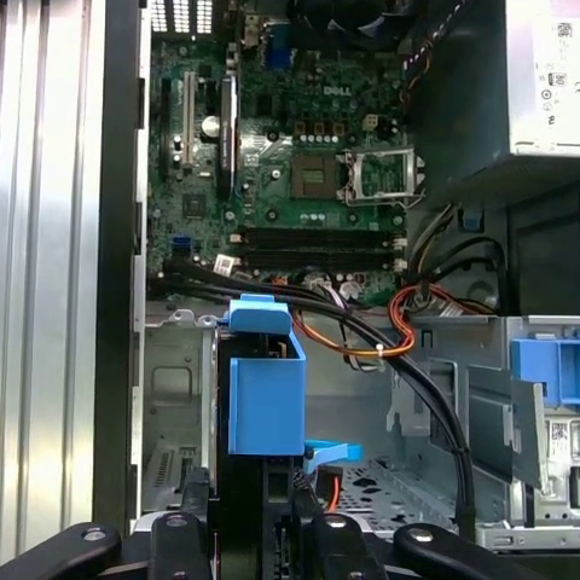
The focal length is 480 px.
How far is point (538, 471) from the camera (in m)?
0.26
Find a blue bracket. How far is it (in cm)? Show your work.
Position in the image: (572, 367)
Opposite edges: (559, 340), (559, 406)
Size in pixels = 406 - 340 = 66 px
Actual size ≈ 4.0 cm
Depth = focal length · actual size / size in pixels = 480 · 4.0 / 66 = 29.1 cm
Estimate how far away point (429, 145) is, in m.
0.41
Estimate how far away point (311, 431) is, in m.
0.45
